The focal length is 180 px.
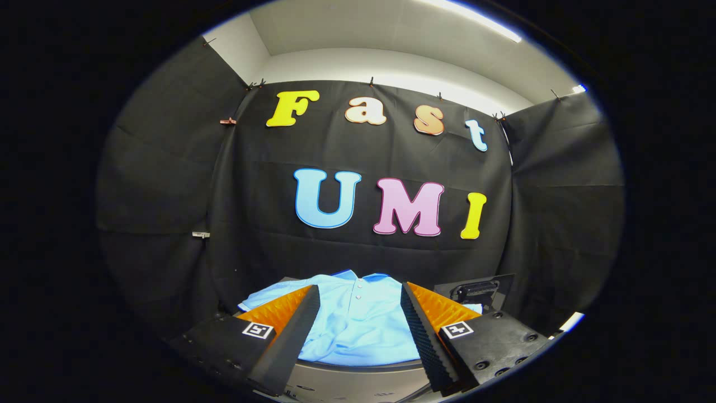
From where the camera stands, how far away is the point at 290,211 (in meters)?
0.86

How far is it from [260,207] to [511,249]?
160.4 centimetres

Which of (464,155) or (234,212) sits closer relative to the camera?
(234,212)

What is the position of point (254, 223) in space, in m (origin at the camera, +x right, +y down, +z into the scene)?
(-0.582, 0.117, 0.836)

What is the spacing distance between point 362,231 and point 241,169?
0.80 metres

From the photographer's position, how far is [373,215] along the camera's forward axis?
89.2cm

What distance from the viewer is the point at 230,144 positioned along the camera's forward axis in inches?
31.79

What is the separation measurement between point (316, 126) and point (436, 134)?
710mm

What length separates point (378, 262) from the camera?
34.27 inches

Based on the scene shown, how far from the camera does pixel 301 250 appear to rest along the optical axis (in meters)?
0.85

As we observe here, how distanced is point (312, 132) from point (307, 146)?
98 mm

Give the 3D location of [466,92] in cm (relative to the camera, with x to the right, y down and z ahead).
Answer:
(88.1, -110.3, 103.3)

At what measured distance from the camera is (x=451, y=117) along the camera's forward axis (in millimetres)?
979

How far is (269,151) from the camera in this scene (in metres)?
0.87

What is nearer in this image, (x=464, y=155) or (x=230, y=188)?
(x=230, y=188)

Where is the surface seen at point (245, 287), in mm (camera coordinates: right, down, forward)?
(-705, 571, 792)

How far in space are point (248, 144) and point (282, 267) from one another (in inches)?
33.09

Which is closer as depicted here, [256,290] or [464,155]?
[256,290]

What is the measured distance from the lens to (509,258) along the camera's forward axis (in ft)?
2.86

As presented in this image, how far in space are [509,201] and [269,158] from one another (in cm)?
157.3

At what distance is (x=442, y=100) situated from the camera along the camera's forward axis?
3.256 feet
